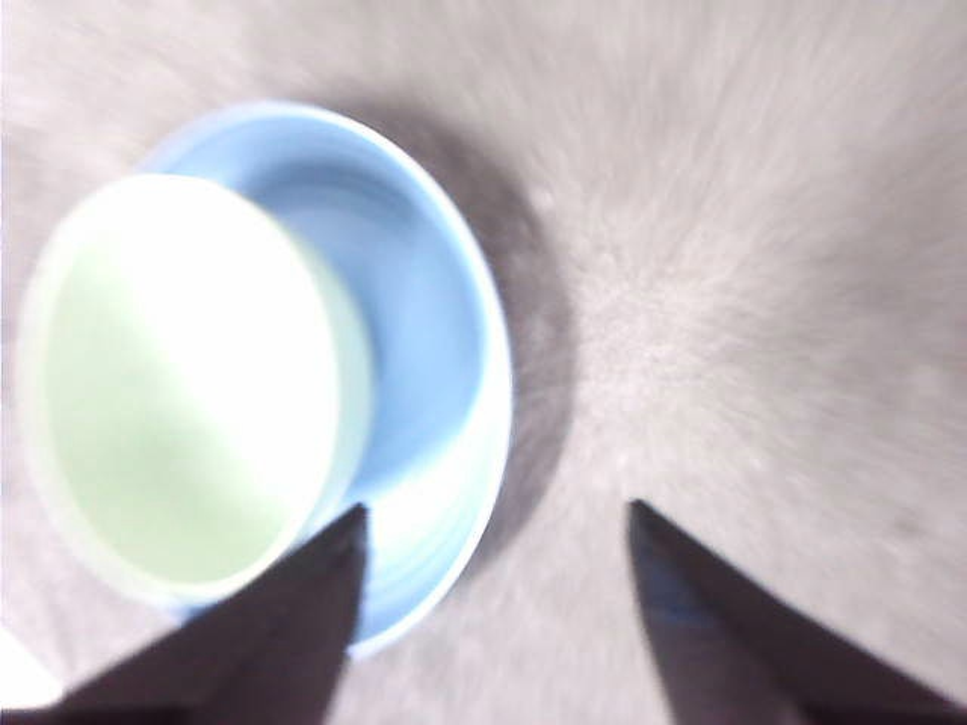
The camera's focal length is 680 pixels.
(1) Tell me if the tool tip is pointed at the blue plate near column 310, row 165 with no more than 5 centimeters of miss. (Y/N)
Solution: N
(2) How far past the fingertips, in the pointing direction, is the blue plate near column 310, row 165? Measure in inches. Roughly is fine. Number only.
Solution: 6
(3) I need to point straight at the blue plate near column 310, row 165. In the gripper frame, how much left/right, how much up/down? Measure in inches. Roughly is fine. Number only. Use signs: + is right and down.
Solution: -3, -2
